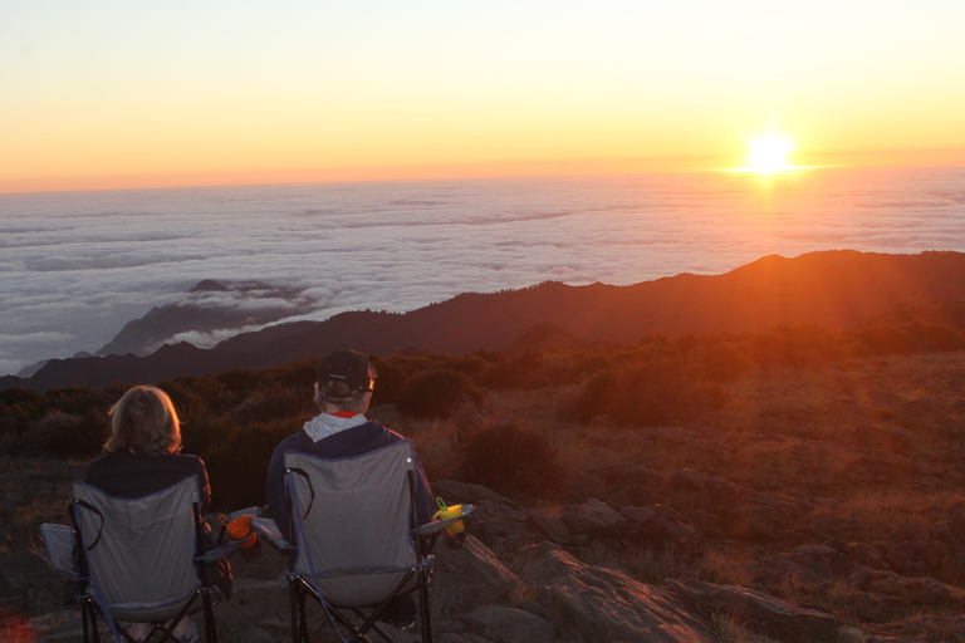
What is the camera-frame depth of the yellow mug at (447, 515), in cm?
260.5
